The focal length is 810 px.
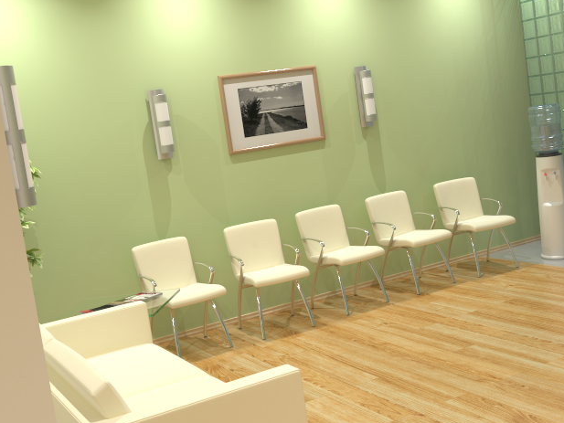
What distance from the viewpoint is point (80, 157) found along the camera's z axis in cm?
655

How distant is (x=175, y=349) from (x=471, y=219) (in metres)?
3.23

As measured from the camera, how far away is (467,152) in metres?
8.42

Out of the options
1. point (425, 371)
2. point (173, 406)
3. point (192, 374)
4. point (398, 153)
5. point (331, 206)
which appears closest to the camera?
point (173, 406)

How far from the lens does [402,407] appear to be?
471 centimetres

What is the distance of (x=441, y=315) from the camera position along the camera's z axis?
650 cm

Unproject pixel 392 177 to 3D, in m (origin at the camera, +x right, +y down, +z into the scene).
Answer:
(1.10, -0.33, 7.99)

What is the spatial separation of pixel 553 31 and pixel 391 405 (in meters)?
5.12

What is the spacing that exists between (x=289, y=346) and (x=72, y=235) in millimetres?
1952

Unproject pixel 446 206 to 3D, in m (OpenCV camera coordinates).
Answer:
(1.60, -0.04, 7.86)

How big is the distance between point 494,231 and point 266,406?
588 cm

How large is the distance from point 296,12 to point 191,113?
141 cm

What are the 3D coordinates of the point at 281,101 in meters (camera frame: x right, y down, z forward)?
(-0.01, -1.00, 7.37)

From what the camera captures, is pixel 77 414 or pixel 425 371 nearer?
pixel 77 414

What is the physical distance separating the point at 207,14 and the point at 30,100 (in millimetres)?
1692

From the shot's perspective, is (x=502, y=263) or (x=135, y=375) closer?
(x=135, y=375)

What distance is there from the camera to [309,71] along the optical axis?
750cm

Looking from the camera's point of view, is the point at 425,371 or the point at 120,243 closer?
the point at 425,371

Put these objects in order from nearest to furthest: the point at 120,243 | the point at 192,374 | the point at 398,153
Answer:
the point at 192,374, the point at 120,243, the point at 398,153

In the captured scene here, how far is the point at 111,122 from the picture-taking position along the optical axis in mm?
6658

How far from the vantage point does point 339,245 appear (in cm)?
745

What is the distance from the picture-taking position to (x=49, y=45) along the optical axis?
6400 mm

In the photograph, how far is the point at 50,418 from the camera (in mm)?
2446
